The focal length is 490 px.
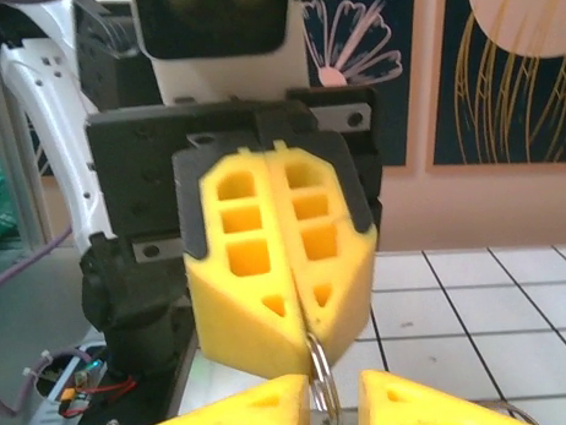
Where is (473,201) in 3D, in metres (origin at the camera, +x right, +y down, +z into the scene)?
(0.306, -0.018, 0.755)

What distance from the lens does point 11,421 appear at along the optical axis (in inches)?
17.49

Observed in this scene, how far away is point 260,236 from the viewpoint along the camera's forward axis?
4.87 inches

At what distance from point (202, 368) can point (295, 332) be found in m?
0.418

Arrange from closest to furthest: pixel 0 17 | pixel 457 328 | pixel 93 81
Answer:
1. pixel 93 81
2. pixel 0 17
3. pixel 457 328

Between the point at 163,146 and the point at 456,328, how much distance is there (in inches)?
18.30

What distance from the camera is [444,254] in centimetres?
69.9

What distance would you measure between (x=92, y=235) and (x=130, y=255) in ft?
0.853

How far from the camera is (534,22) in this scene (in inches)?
26.08

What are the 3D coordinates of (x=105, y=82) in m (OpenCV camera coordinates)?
(-0.095, -0.070, 0.269)

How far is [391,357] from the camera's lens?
493 millimetres

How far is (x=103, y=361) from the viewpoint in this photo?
1.685 ft

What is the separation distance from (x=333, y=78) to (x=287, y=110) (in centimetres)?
56.5

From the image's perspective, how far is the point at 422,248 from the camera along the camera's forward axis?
0.779 metres

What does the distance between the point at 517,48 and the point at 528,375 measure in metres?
0.468

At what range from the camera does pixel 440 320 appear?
547 millimetres

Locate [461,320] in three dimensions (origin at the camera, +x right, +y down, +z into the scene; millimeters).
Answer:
(207, 125, 545)

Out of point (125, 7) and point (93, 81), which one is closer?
point (93, 81)

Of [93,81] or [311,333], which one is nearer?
[311,333]

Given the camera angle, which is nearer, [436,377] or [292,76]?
[292,76]

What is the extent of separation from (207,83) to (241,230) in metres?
0.061

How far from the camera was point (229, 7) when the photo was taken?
0.137 m

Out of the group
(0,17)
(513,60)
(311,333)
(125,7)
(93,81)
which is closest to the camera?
(311,333)
